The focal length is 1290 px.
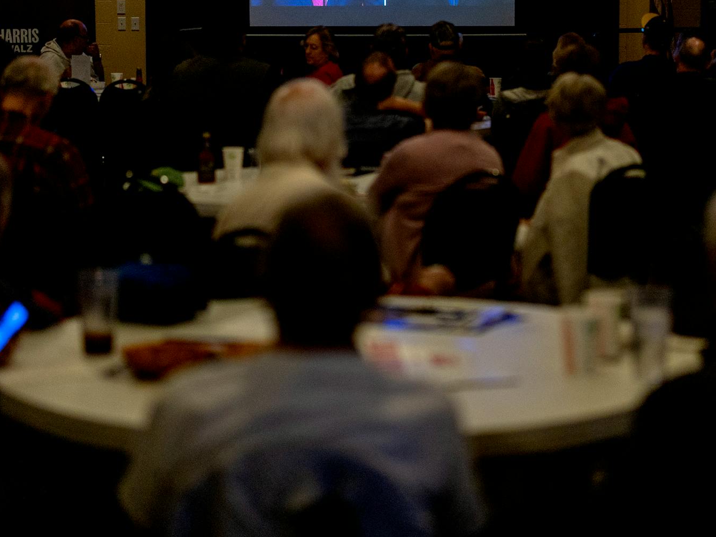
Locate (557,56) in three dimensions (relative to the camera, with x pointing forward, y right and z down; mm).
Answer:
(6204, 962, -1022)

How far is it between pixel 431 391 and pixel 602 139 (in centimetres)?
284

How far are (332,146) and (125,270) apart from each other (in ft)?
2.50

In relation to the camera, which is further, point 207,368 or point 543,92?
point 543,92

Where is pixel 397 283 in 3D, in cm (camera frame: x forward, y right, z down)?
(422, 13, 5)

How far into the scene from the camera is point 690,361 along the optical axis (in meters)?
2.61

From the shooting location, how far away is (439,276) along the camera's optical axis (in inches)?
148

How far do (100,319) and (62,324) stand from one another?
1.29 ft

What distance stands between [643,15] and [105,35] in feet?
15.1

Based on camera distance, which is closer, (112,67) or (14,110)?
(14,110)

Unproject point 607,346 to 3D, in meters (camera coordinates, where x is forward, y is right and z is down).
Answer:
(2.56, 0.49, 0.15)

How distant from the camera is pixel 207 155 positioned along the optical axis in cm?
500

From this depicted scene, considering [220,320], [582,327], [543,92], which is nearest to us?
[582,327]

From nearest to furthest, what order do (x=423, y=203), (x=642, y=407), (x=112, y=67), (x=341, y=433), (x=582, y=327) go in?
(x=341, y=433) < (x=642, y=407) < (x=582, y=327) < (x=423, y=203) < (x=112, y=67)

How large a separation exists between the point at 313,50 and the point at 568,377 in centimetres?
544

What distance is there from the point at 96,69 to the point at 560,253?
260 inches

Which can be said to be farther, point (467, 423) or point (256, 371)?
point (467, 423)

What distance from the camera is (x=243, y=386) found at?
1.66m

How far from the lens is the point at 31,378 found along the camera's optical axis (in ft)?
8.17

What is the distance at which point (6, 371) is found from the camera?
2563mm

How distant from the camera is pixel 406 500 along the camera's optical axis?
1607 mm

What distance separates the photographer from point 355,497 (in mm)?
1590

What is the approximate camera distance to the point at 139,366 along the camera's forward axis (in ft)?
7.88
